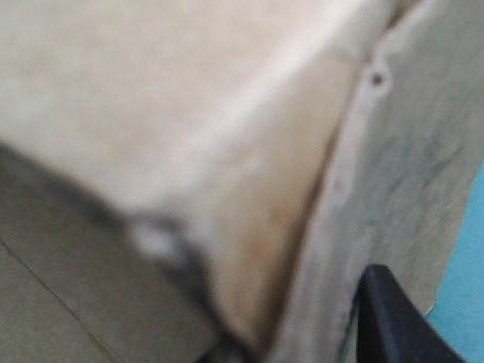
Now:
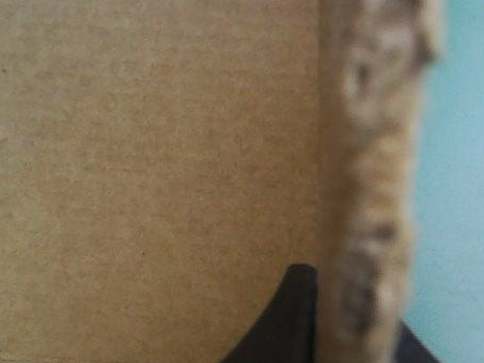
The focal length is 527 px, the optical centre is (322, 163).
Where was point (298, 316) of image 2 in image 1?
on the gripper
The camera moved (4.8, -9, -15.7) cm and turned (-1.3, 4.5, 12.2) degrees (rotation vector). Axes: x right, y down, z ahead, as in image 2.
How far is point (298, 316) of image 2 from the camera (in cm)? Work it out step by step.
Same point in image 1: it moves with the camera, so can't triangulate
Estimated depth ~ 9.3 cm
